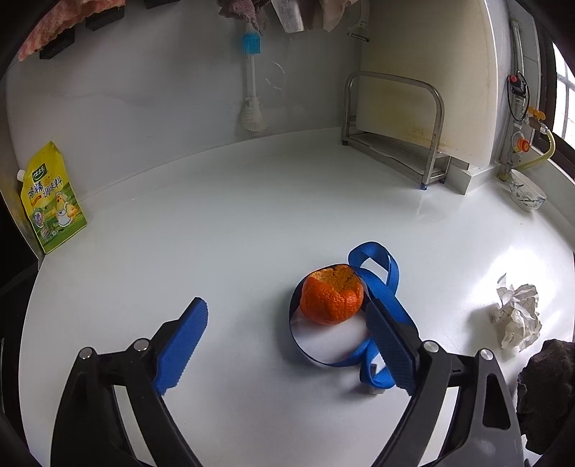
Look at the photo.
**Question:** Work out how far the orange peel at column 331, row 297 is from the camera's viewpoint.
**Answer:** About 133 millimeters from the camera.

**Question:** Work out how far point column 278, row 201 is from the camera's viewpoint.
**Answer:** About 277 millimeters from the camera.

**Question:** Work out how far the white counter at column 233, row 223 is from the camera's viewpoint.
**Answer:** About 247 millimeters from the camera.

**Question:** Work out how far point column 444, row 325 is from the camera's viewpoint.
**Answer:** About 140 millimeters from the camera.

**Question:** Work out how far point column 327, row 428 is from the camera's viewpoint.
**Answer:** About 98 millimeters from the camera.

